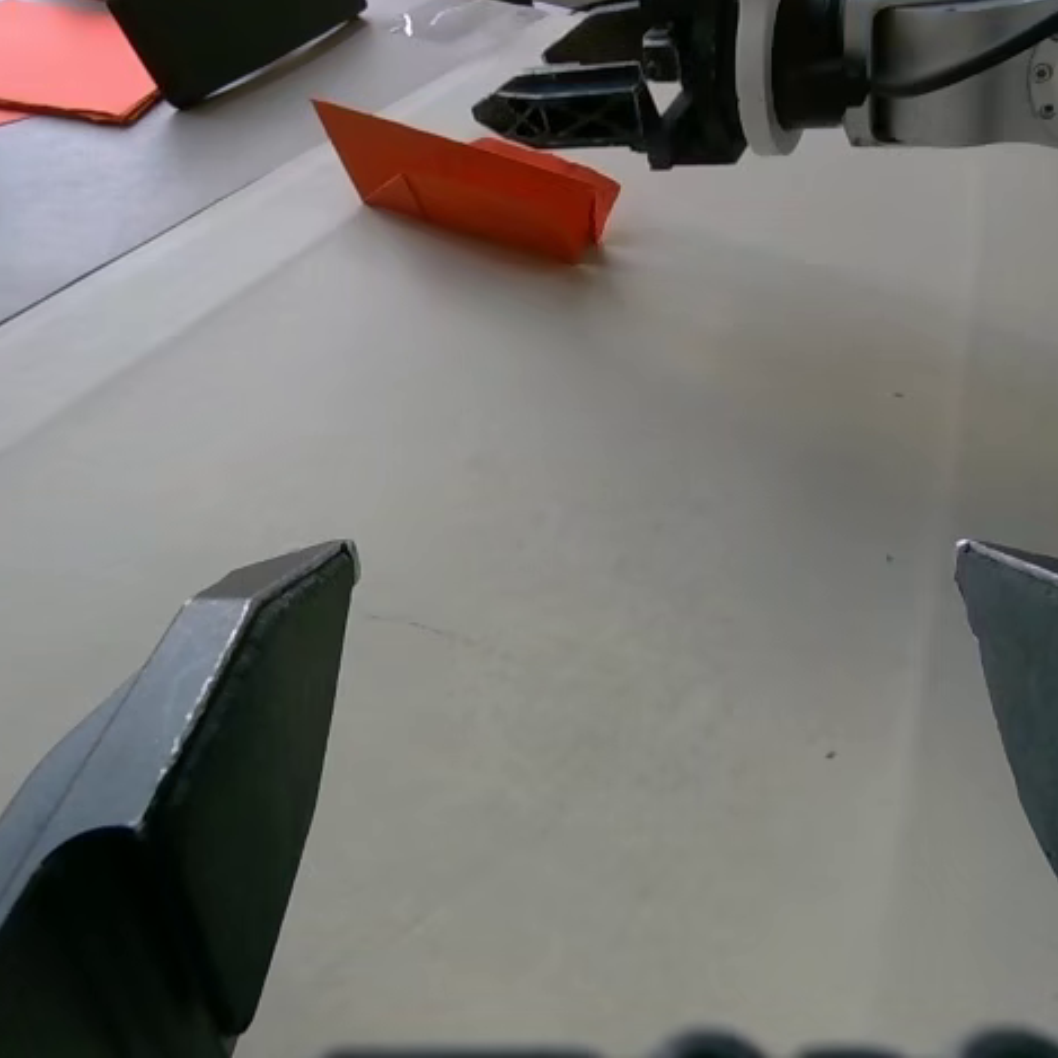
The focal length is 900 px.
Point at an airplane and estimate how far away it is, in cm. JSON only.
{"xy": [474, 179], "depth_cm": 38.6}
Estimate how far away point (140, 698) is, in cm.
6.6
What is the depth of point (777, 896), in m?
0.20
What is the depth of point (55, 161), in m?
0.43
